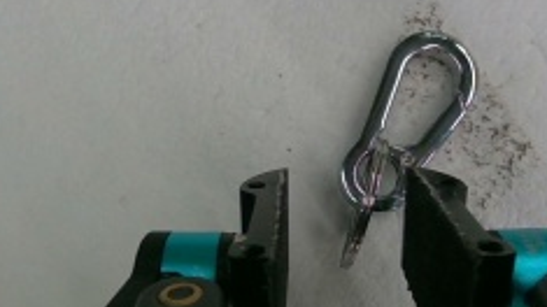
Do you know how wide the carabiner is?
I'd estimate 2.0 cm.
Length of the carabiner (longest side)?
It measures roughly 4.7 cm.
